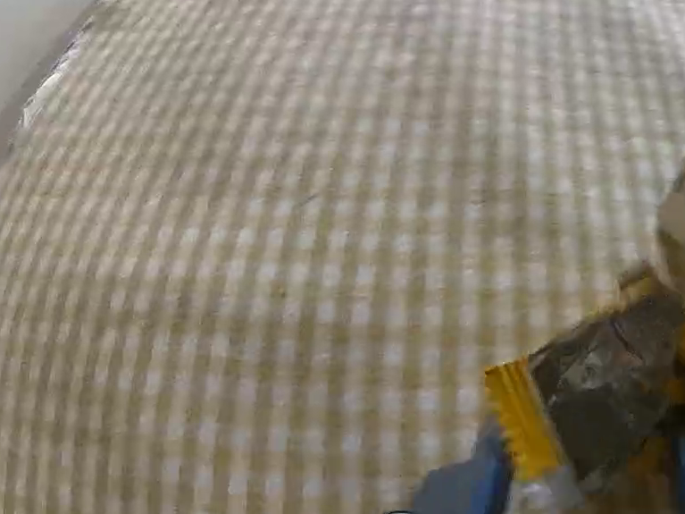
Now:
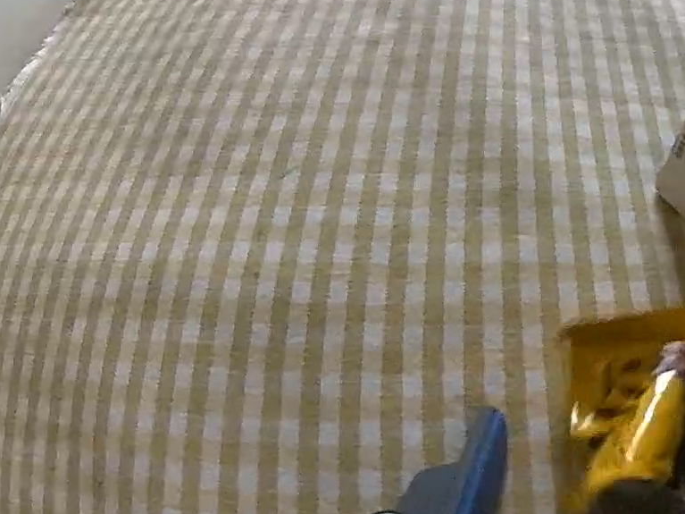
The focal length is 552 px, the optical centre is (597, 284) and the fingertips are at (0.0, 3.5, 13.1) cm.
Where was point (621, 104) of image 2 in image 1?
[626, 138]
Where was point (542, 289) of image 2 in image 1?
[550, 314]
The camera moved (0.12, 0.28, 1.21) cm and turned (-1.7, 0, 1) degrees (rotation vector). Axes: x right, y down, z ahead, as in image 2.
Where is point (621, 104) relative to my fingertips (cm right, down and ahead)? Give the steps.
Match in image 1: (626, 138)
Lens distortion: too large to triangulate
Depth: about 18.8 cm
Right of the camera: about 0.8 cm
Down from the camera: about -6.4 cm
From the fingertips = (right, down, depth) - fingertips = (0.8, -6.4, 18.8) - (0.0, 3.5, 13.1) = (0.8, -9.9, 5.7) cm
Between the fingers? no
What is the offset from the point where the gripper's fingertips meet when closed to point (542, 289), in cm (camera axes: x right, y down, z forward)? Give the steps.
Match in image 1: (550, 314)
Lens distortion: small
With the camera's turn undone = (550, 314) rotated by (1.7, 0, -1) degrees = (550, 298)
Parallax in y = 298 - 289 = 9 px, too small to triangulate
Depth: about 14.6 cm
Right of the camera = (x - centre x) * depth / focal length = (542 - 597) * 14.6 / 552 = -1.5 cm
Down from the camera = (y - centre y) * depth / focal length = (289 - 284) * 14.6 / 552 = 0.1 cm
From the fingertips = (right, down, depth) - fingertips = (-1.5, 0.1, 14.6) - (0.0, 3.5, 13.1) = (-1.5, -3.4, 1.5) cm
Between the fingers? no
